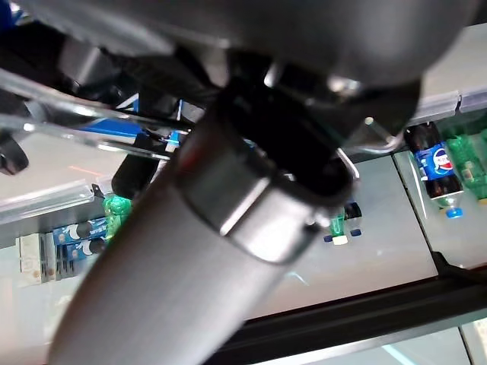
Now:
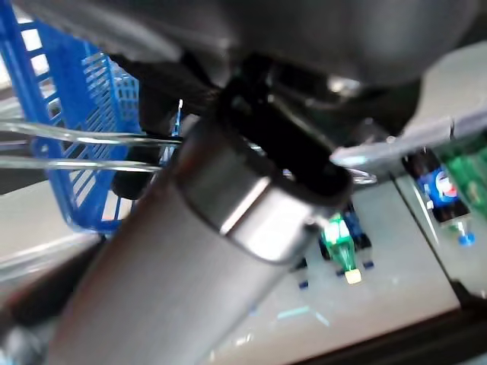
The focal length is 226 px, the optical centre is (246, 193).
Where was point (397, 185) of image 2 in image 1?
[395, 160]
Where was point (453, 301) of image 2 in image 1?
[432, 270]
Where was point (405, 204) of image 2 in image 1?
[400, 178]
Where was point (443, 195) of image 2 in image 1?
[438, 168]
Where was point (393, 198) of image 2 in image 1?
[389, 172]
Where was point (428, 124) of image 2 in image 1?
[437, 97]
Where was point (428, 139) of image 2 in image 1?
[434, 112]
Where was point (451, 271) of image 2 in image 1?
[434, 243]
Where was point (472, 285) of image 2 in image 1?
[452, 258]
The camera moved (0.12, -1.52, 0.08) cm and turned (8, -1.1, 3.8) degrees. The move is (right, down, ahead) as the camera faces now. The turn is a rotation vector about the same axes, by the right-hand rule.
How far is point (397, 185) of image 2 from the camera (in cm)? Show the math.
Match in image 1: (395, 160)
Lens distortion: small
Corrected for the turn = (395, 160) rotated by (-8, 1.1, -3.8) degrees = (398, 182)
Parallax in y = 182 - 185 = -3 px, too small to triangulate
Estimated depth: about 74.5 cm
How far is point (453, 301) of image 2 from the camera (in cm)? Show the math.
Match in image 1: (432, 270)
Lens distortion: small
Corrected for the turn = (432, 270) rotated by (-8, 1.1, -3.8) degrees = (457, 295)
Parallax in y = 295 - 301 = -6 px, too small to triangulate
Estimated depth: about 61.1 cm
